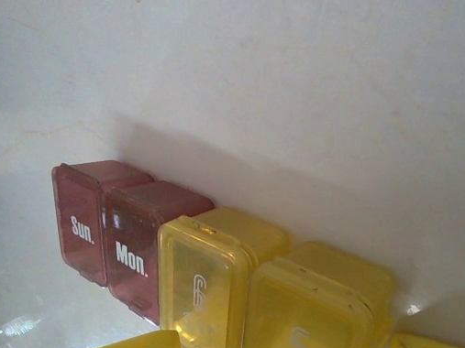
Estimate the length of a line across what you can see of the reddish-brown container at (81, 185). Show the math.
Physical size ≈ 4.1 cm
Opposite edges: (64, 260), (109, 160)
Size in pixels = √((109 − 64)² + (260 − 160)²) = 110 px
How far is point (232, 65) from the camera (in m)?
0.09
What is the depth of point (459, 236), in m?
0.07
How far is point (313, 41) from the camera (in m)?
0.08
